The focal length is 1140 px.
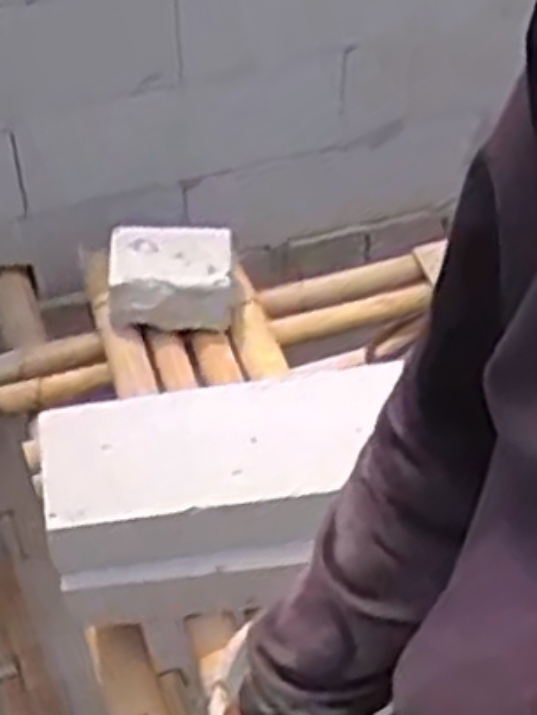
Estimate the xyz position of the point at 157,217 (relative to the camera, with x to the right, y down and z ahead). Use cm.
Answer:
(-20.5, -25.5, 210.1)

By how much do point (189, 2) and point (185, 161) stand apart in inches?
11.48

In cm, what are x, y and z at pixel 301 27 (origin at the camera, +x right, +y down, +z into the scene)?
(5.1, -54.1, 194.2)

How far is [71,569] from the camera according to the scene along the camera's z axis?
1.417 metres

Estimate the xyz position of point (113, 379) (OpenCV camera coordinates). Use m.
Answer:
(-0.265, 0.038, 1.931)

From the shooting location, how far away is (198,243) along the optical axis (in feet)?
6.051

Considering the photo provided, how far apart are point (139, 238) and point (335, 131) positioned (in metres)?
0.445

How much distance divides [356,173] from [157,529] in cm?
98.4

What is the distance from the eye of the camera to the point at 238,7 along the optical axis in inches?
74.19

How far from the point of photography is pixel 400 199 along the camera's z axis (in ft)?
7.466

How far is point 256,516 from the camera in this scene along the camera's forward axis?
1.406 meters

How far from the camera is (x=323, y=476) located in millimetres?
1417

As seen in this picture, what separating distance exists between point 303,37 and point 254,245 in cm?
41.3

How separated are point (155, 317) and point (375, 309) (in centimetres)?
39.5

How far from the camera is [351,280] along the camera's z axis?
201.4 cm

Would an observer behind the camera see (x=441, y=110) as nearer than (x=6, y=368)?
No

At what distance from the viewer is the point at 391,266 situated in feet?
6.677

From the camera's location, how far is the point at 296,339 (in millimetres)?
1937

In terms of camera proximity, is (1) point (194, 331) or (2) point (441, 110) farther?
(2) point (441, 110)

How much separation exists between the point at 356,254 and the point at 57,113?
0.705 meters
